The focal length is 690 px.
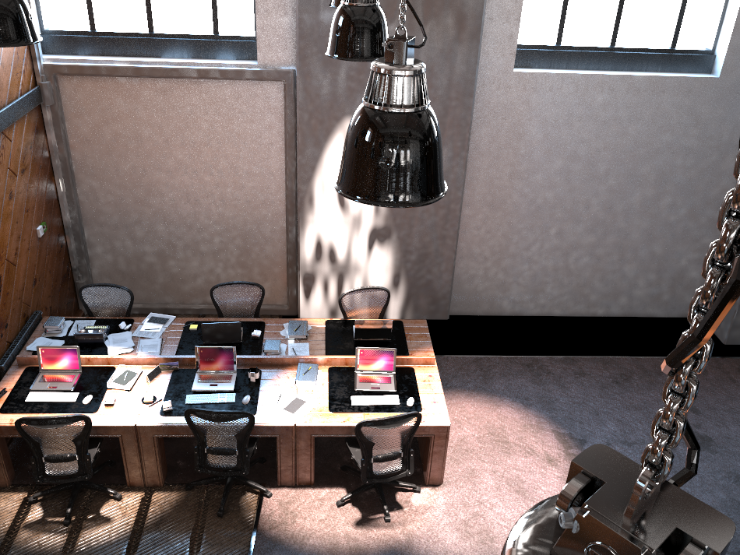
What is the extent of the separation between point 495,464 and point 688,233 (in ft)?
13.7

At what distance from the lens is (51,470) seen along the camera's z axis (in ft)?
18.8

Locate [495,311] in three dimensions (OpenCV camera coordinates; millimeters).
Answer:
(1652, 454, 9161)

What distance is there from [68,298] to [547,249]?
5.95m

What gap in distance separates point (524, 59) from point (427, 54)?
1286 millimetres

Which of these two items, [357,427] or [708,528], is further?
[357,427]

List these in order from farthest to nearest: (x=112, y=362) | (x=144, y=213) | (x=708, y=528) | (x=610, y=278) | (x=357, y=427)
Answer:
(x=610, y=278) → (x=144, y=213) → (x=112, y=362) → (x=357, y=427) → (x=708, y=528)

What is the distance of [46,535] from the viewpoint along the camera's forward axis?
18.8 feet

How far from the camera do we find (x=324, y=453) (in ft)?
22.1

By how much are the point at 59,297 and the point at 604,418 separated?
6304 millimetres

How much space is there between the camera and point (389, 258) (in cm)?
832

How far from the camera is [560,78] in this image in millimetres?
7722

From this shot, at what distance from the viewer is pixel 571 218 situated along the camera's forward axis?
856cm

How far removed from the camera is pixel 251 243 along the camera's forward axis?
8483 millimetres

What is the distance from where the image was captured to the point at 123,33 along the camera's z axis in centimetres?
746

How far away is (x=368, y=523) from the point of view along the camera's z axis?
19.7 feet

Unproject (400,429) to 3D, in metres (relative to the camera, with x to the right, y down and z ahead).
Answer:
(0.26, 1.27, 5.77)

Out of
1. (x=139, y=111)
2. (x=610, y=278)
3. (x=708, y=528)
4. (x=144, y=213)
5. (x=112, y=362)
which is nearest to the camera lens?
(x=708, y=528)

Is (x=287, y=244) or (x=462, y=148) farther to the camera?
(x=287, y=244)

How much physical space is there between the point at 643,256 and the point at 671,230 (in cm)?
47

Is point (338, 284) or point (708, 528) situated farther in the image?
point (338, 284)

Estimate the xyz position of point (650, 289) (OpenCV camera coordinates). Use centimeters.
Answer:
(367, 16, 913)

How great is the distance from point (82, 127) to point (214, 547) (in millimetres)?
4796
